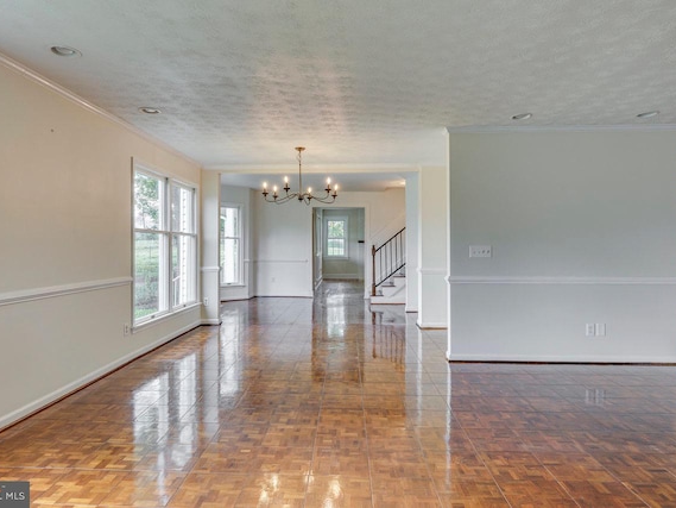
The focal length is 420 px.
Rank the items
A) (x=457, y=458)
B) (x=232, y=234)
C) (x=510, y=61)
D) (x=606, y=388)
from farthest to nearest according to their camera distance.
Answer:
(x=232, y=234) → (x=606, y=388) → (x=510, y=61) → (x=457, y=458)

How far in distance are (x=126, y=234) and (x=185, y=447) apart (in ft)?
8.30

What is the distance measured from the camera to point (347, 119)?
394 cm

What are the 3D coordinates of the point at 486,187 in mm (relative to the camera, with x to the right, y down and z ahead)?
(1500, -674, 4269)

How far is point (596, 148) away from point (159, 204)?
4838 mm

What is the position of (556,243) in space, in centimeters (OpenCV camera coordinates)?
(220, -11, 427)

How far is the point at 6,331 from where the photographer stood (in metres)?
2.65

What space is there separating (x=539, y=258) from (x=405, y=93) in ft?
7.31

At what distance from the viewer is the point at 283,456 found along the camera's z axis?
2.32 metres

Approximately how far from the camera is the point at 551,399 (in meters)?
3.27

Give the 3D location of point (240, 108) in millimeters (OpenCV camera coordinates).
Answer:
(-849, -1260, 3611)

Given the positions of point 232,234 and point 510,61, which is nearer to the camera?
point 510,61

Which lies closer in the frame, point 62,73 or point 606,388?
point 62,73

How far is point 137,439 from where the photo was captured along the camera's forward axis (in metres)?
2.50

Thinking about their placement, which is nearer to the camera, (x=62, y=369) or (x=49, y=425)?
(x=49, y=425)

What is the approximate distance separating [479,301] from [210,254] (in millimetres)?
3926

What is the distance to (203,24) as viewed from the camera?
2252mm

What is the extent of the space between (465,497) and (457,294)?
2.52 meters

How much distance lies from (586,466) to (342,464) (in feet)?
4.24

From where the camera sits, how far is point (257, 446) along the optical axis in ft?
7.97

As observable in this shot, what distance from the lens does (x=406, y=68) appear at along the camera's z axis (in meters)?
2.82

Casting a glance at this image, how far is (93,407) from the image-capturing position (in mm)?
3008

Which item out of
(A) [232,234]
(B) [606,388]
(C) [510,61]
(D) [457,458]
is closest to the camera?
(D) [457,458]
